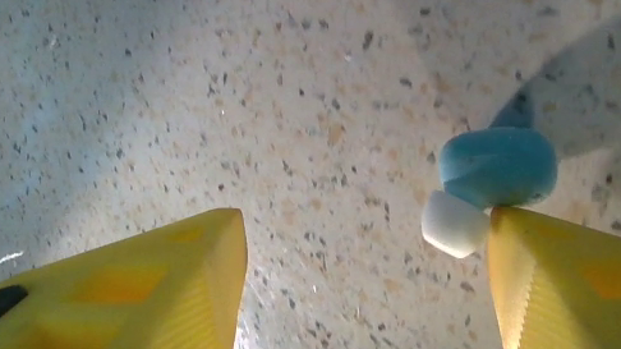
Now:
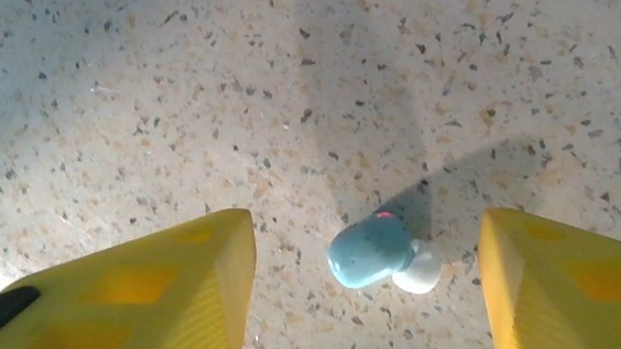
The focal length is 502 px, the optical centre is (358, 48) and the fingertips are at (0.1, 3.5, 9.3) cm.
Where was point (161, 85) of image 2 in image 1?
[223, 37]
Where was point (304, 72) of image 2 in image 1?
out of view
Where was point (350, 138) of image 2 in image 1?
[421, 58]
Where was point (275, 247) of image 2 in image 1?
[360, 202]
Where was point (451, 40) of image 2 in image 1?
out of view
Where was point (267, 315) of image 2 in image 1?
[364, 283]
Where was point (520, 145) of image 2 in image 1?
out of view
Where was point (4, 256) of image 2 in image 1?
[127, 233]
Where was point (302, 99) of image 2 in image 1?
[360, 21]
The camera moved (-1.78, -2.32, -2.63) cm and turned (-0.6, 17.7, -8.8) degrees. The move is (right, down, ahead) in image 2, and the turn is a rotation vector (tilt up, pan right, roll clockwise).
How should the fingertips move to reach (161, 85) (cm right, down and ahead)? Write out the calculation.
In image 1: (223, 37)
Lens distortion: small
With the camera's turn undone = (223, 37) rotated by (0.6, -17.7, 8.8) degrees = (40, -7)
Parallax in x = 40 - 161 = -121 px
Pixels from centre = 40 - 358 = -318 px
Depth = (focal length * move right - pixels from centre * move ahead) / parallax = (502 * (-1.78) - (-318) * (-2.63)) / (-121) = (-893.56 - 836.34) / (-121) = -1729.9 / (-121) = 14.3 cm
Right of the camera = (x - centre x) * depth / focal length = (161 - 358) * 14.3 / 502 = -5.6 cm
Down from the camera = (y - centre y) * depth / focal length = (85 - 48) * 14.3 / 502 = 1.1 cm
From the fingertips = (right, down, depth) - fingertips = (-5.6, 1.1, 14.3) - (0.1, 3.5, 9.3) = (-5.7, -2.4, 5.0) cm
Between the fingers? no
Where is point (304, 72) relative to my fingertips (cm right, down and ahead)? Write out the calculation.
In image 1: out of view, so can't triangulate
Estimated depth ≈ 13.3 cm
Right of the camera = (x - centre x) * depth / focal length = (304 - 358) * 13.3 / 502 = -1.4 cm
Down from the camera = (y - centre y) * depth / focal length = (72 - 48) * 13.3 / 502 = 0.6 cm
From the fingertips = (right, down, depth) - fingertips = (-1.4, 0.6, 13.3) - (0.1, 3.5, 9.3) = (-1.5, -2.9, 4.0) cm
Between the fingers? no
